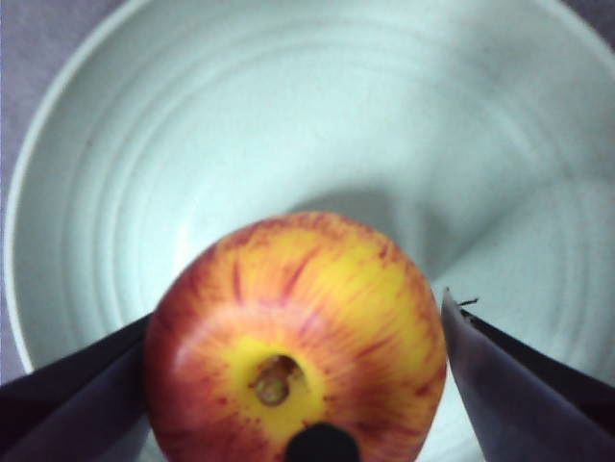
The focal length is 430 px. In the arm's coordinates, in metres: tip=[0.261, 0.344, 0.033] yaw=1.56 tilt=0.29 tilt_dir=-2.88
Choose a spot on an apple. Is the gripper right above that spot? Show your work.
Apple: pixel (302, 322)
Going straight down, the gripper lands at: (314, 313)
Offset right in the image ~ 0.002 m
Offset up in the image ~ 0.013 m, ignoring height (the point only appears below the landing spot because of the viewpoint)
Image right, in the arm's axes = (cos(yaw), sin(yaw)) = (cos(1.56), sin(1.56)) = (0.011, 1.000)
Image up, in the arm's axes = (-sin(yaw), cos(yaw)) = (-1.000, 0.011)
Move = offset right * image right + offset up * image up = 0.002 * (0.011, 1.000) + 0.013 * (-1.000, 0.011) = (-0.013, 0.002) m
New position = tip + move = (0.261, 0.344) + (-0.013, 0.002) = (0.248, 0.346) m
Distance to move = sqrt((-0.013)**2 + 0.002**2) = 0.013 m
Lined up (within 0.02 m)? 0.013 < 0.02, so yes
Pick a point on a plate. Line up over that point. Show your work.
Plate: pixel (449, 124)
Going straight down, the gripper lands at: (314, 313)
Offset right in the image ~ 0.041 m
Offset up in the image ~ 0.059 m
Image right, in the arm's axes = (cos(yaw), sin(yaw)) = (cos(1.56), sin(1.56)) = (0.011, 1.000)
Image up, in the arm's axes = (-sin(yaw), cos(yaw)) = (-1.000, 0.011)
Move = offset right * image right + offset up * image up = 0.041 * (0.011, 1.000) + 0.059 * (-1.000, 0.011) = (-0.059, 0.042) m
New position = tip + move = (0.261, 0.344) + (-0.059, 0.042) = (0.202, 0.386) m
Distance to move = sqrt((-0.059)**2 + 0.042**2) = 0.072 m
Lined up to begin with (within 0.02 m)? 0.072 >= 0.02, so no
